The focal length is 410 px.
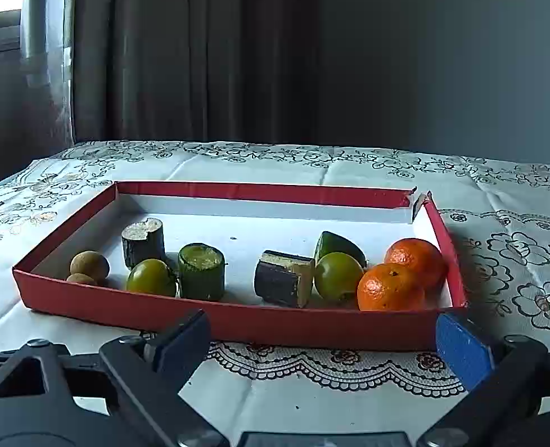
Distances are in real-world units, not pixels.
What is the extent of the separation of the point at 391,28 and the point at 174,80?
0.690 metres

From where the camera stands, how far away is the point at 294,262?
0.282m

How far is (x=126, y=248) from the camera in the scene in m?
0.319

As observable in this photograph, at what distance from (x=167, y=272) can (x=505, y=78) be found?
111.9 cm

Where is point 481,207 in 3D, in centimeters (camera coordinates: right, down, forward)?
(23.9, -1.8, 44.9)

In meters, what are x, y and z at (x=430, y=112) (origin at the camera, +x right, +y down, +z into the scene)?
(0.461, -0.334, 1.173)

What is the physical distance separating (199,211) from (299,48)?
104.8 cm

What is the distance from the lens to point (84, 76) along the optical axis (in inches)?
28.89

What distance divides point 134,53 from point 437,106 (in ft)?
2.830

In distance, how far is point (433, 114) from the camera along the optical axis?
1.169 metres

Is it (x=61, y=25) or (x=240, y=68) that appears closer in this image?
(x=61, y=25)

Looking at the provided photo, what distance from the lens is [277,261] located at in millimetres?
284

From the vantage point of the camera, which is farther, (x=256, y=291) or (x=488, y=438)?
(x=256, y=291)

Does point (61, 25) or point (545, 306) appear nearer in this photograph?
point (545, 306)

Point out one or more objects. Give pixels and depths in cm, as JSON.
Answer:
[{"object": "red tray", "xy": [237, 323], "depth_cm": 24.4}]

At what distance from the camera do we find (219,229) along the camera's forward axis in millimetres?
395

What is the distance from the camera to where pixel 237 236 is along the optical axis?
382 millimetres

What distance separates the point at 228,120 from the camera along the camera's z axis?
3.504 feet
